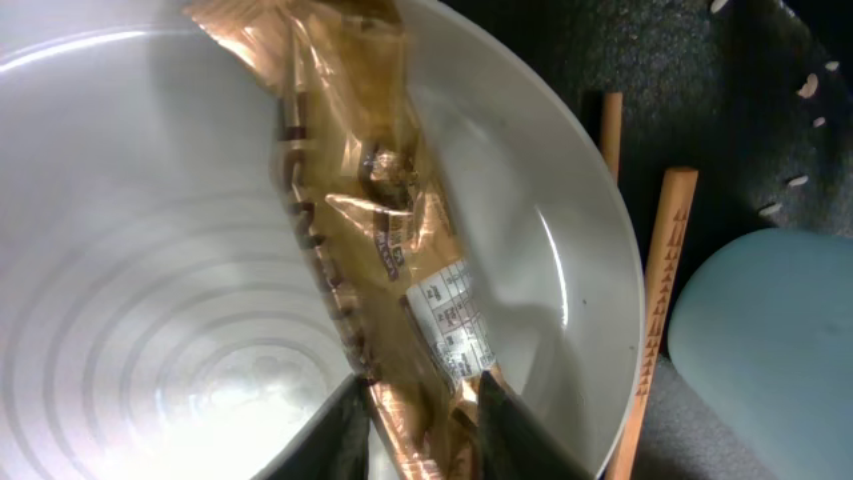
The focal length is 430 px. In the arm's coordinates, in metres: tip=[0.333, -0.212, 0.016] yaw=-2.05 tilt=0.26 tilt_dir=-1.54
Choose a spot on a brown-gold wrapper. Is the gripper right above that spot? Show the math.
Brown-gold wrapper: pixel (388, 254)
Where the gripper would land: (423, 394)
Gap right in the picture ~ -0.006 m
Gap up in the picture ~ 0.034 m
Picture right, in the arm's axes = (cos(yaw), sin(yaw)) = (cos(-2.05), sin(-2.05)) = (-0.461, -0.887)
Picture up, in the arm's axes = (-sin(yaw), cos(yaw)) = (0.887, -0.461)
Move = gap right * picture right + gap up * picture up = -0.006 * (-0.461, -0.887) + 0.034 * (0.887, -0.461) = (0.033, -0.010) m
New position = tip + move = (0.333, -0.212) + (0.033, -0.010) = (0.366, -0.222) m
Length of the move = sqrt(0.033**2 + (-0.010)**2) = 0.034 m
Lined up (within 0.02 m)? 0.034 >= 0.02, so no
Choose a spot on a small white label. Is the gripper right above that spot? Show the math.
Small white label: pixel (449, 318)
Where the gripper would land: (423, 394)
Gap right in the picture ~ 0.006 m
Gap up in the picture ~ 0.018 m
Picture right, in the arm's axes = (cos(yaw), sin(yaw)) = (cos(-2.05), sin(-2.05)) = (-0.461, -0.887)
Picture up, in the arm's axes = (-sin(yaw), cos(yaw)) = (0.887, -0.461)
Move = gap right * picture right + gap up * picture up = 0.006 * (-0.461, -0.887) + 0.018 * (0.887, -0.461) = (0.013, -0.014) m
New position = tip + move = (0.333, -0.212) + (0.013, -0.014) = (0.346, -0.226) m
Length of the move = sqrt(0.013**2 + (-0.014)**2) = 0.019 m
Lined up (within 0.02 m)? 0.019 < 0.02, so yes
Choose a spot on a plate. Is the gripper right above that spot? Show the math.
Plate: pixel (161, 268)
Where the gripper would land: (423, 394)
Gap right in the picture ~ -0.053 m
Gap up in the picture ~ 0.028 m
Picture right, in the arm's axes = (cos(yaw), sin(yaw)) = (cos(-2.05), sin(-2.05)) = (-0.461, -0.887)
Picture up, in the arm's axes = (-sin(yaw), cos(yaw)) = (0.887, -0.461)
Move = gap right * picture right + gap up * picture up = -0.053 * (-0.461, -0.887) + 0.028 * (0.887, -0.461) = (0.049, 0.034) m
New position = tip + move = (0.333, -0.212) + (0.049, 0.034) = (0.382, -0.178) m
Length of the move = sqrt(0.049**2 + 0.034**2) = 0.060 m
Lined up (within 0.02 m)? 0.060 >= 0.02, so no
